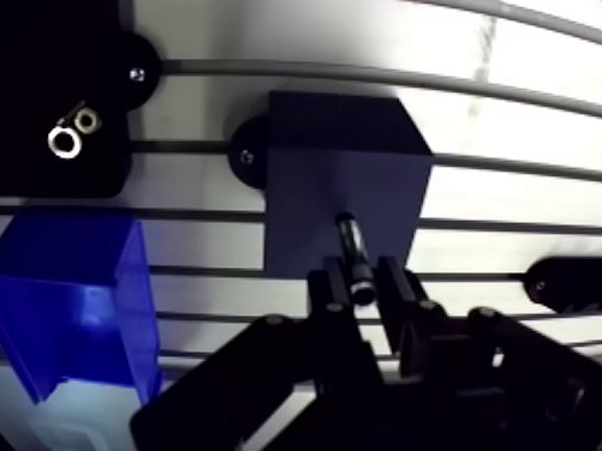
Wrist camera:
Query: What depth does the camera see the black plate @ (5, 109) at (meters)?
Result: About 0.232m.
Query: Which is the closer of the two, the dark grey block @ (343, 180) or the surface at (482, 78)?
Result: The dark grey block @ (343, 180).
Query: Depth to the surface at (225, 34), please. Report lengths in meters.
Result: About 0.226m.
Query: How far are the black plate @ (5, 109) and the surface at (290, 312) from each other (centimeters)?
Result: About 25.2cm.
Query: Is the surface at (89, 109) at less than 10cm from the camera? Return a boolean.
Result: False
